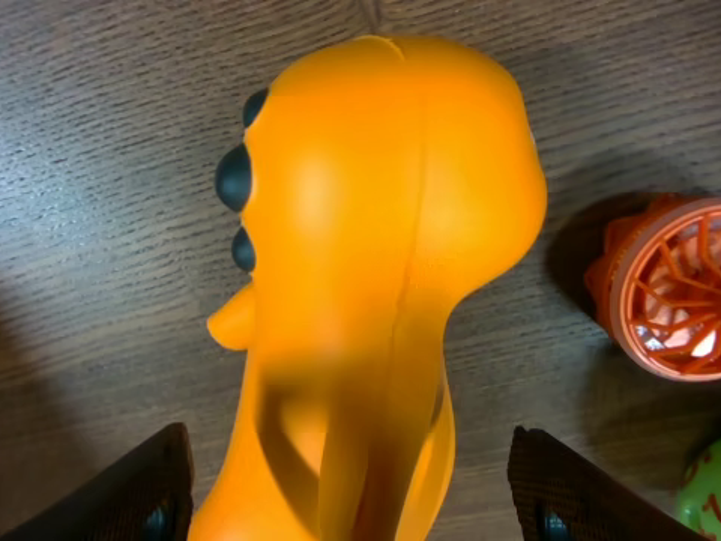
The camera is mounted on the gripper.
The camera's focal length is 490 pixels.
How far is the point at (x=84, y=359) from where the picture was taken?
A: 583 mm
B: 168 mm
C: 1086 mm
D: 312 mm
B: 168 mm
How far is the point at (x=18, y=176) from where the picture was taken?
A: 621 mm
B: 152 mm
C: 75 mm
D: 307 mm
B: 152 mm
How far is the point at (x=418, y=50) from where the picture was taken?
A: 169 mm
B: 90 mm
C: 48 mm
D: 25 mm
B: 90 mm
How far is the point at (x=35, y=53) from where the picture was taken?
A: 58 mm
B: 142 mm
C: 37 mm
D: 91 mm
B: 142 mm
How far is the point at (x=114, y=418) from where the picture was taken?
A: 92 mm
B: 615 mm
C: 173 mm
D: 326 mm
C: 173 mm
